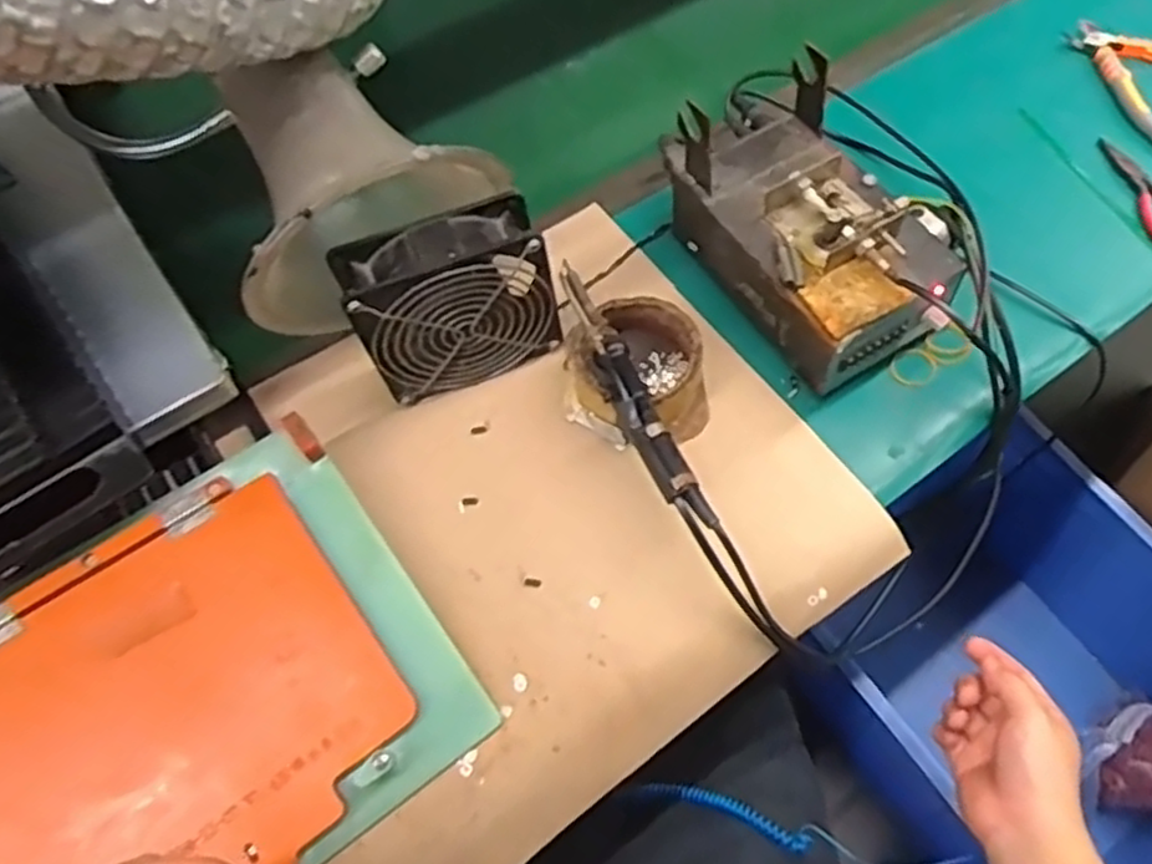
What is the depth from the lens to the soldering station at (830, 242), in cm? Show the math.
Edge pixels: (686, 103), (867, 369)
Real size parallel to the image plane ≈ 22.4 cm
Size in pixels = √((867 − 686)² + (369 − 103)²) = 322 px
Focal length ≈ 820 px
Depth = focal length × real size / size in pixels = 820 × 22.4 / 322 = 57.0 cm
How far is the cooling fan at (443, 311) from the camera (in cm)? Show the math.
Edge pixels: (352, 329), (549, 269)
Real size parallel to the image plane ≈ 13.1 cm
Size in pixels = √((549 − 352)² + (329 − 269)²) = 206 px
Depth = focal length × real size / size in pixels = 820 × 13.1 / 206 = 52.1 cm
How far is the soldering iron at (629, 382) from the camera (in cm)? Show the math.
Edge pixels: (570, 298), (720, 524)
Real size parallel to the image plane ≈ 16.7 cm
Size in pixels = √((720 − 570)² + (524 − 298)²) = 271 px
Depth = focal length × real size / size in pixels = 820 × 16.7 / 271 = 50.5 cm
